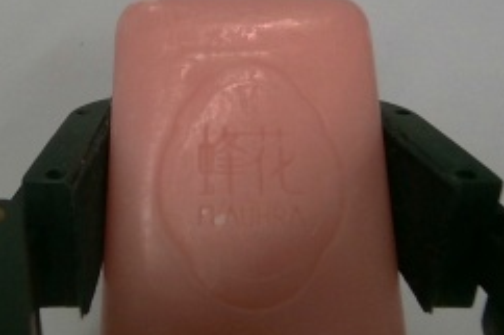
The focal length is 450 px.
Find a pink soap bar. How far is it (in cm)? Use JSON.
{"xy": [253, 271], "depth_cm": 7.4}
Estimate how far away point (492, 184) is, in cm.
6.6
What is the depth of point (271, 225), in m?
0.08
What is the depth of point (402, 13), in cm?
15.7
